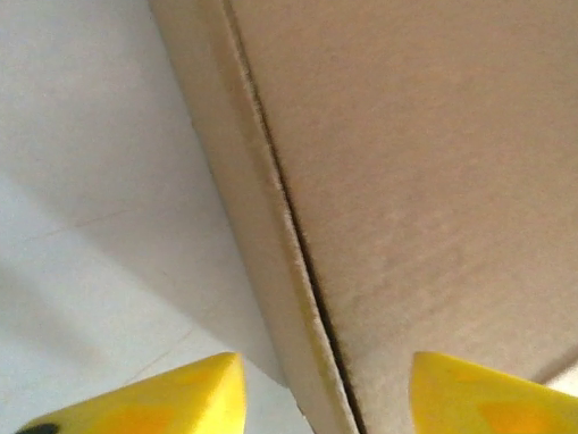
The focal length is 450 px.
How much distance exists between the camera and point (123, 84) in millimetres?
120

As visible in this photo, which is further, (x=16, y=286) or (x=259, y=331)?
(x=259, y=331)

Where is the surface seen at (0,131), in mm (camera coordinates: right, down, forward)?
(-70, -21, 112)

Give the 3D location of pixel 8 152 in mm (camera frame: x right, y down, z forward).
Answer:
(-69, -16, 113)

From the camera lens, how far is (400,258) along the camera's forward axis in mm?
102

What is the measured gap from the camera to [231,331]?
14.2 centimetres

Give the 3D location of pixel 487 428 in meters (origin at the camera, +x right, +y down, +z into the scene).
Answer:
(0.028, 0.030, 0.062)

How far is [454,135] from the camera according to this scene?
106 millimetres

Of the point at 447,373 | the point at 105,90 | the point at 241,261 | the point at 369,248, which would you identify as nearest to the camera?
the point at 447,373

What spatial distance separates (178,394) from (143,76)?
8.4cm

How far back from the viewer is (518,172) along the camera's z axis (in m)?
0.114

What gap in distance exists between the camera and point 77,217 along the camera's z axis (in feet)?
0.397

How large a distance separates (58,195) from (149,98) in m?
0.035

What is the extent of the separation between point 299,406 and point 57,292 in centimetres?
8.1

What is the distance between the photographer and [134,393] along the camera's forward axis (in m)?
0.076

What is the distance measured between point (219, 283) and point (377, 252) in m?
0.058

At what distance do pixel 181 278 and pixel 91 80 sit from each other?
5.9 cm

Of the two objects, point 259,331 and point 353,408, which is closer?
point 353,408

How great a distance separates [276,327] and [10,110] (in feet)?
0.288

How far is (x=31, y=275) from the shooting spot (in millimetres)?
119

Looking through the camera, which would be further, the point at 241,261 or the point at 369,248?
the point at 241,261

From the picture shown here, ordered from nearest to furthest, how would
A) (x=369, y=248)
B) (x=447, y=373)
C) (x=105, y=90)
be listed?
(x=447, y=373)
(x=369, y=248)
(x=105, y=90)

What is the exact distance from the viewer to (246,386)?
148 mm
